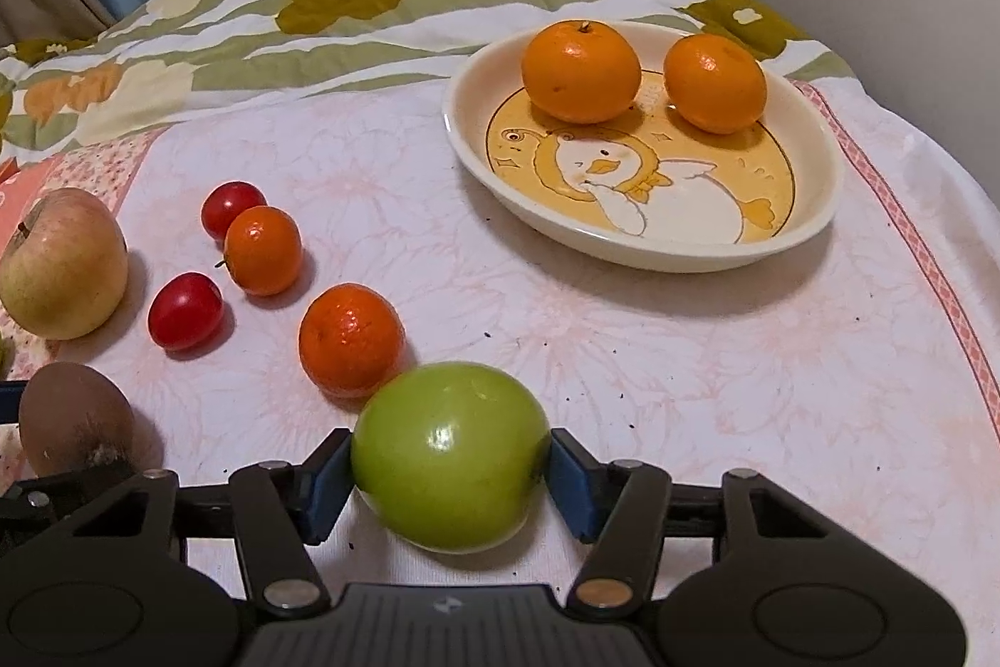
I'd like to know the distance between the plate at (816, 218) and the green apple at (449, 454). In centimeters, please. 17.1
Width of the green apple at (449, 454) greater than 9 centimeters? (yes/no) no
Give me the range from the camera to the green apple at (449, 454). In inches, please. 4.5
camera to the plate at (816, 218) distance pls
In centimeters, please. 17.1
